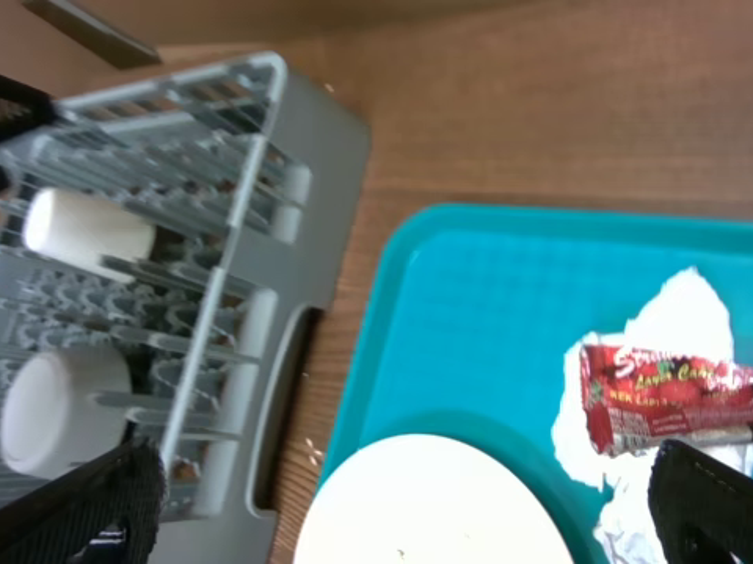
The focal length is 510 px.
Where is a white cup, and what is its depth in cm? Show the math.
Pixel: (88, 227)
Edges: (77, 266), (101, 198)
Span in the image = √((101 - 77)² + (266 - 198)²) = 72 px
Actual span ≈ 6.2 cm
Distance = focal length · actual span / span in the image = 510 · 6.2 / 72 = 43.9 cm
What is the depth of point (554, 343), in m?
0.306
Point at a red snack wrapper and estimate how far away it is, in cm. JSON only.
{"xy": [739, 392], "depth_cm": 23.2}
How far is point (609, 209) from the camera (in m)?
0.317
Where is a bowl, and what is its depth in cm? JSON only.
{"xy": [57, 412], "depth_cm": 38.2}
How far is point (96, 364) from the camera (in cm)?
41.5
